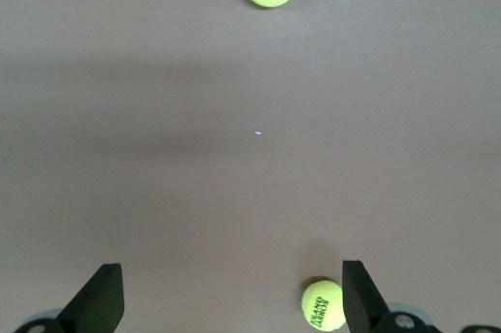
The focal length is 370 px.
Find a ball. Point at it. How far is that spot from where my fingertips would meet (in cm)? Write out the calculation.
Where the fingertips would meet: at (233, 267), depth ≈ 16.4 cm
Ball: at (323, 303), depth ≈ 52.4 cm
Forward = object depth − fingertip depth = 52.4 − 16.4 = 36.0 cm
Right of the fingertips ≈ 10.4 cm
Down from the fingertips ≈ 18.4 cm
Straight-line distance = √(forward² + right² + down²) = √(36.0² + 10.4² + 18.4²) = 41.7 cm
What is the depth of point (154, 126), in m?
0.509
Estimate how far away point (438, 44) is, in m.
0.498
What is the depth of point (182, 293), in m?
0.573
